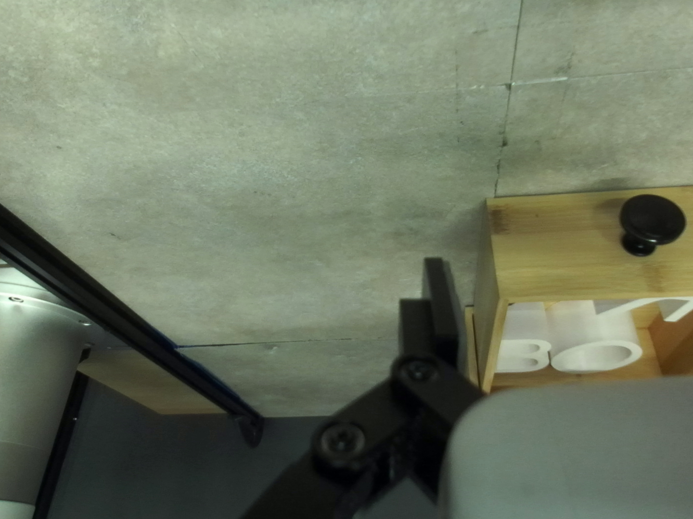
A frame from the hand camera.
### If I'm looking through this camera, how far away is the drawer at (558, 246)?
Maybe 27.6 centimeters.

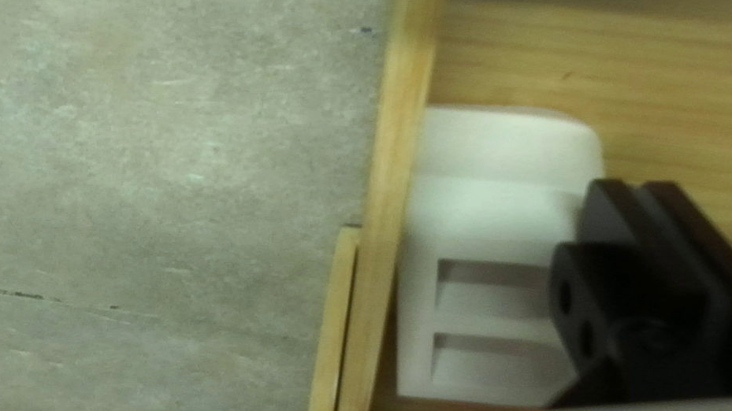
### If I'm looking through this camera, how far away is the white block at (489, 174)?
Maybe 18.1 centimeters.

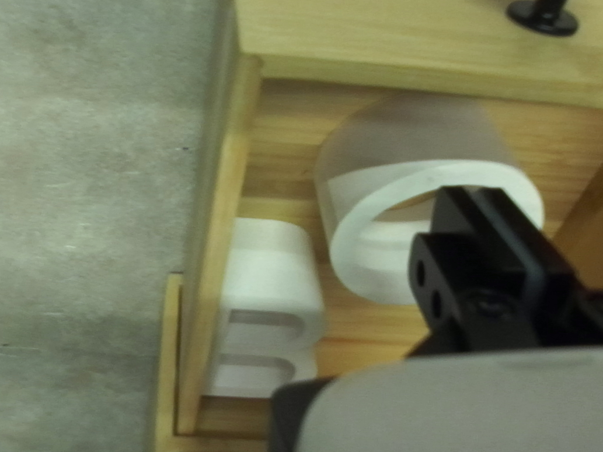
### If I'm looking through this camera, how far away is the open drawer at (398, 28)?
Maybe 14.7 centimeters.

